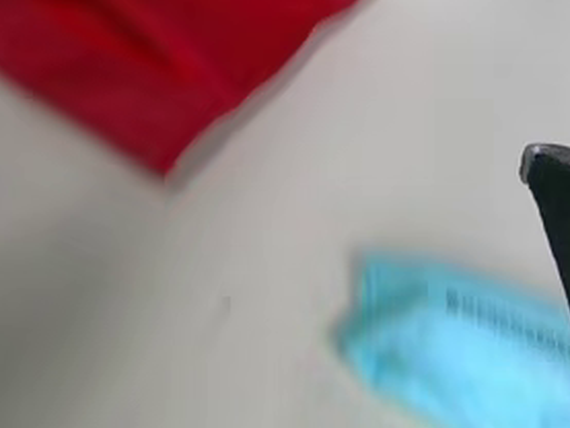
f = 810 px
Would point x=184, y=175 be farther from the viewpoint than point x=245, y=13?
=> No.
Camera-wise, point x=223, y=77 or point x=426, y=295, which is closer?
=> Point x=426, y=295, it seems.
How far away from the viewer does point x=501, y=338 sit?
=> Looks like 24.8 centimetres.
depth of point x=429, y=371
=> About 24.4 centimetres from the camera.
the depth at point x=208, y=258?
=> Point x=208, y=258 sits about 26.9 centimetres away.
Give an estimate of the distance between point x=245, y=13 and point x=501, y=338.
=> Around 17.7 centimetres.
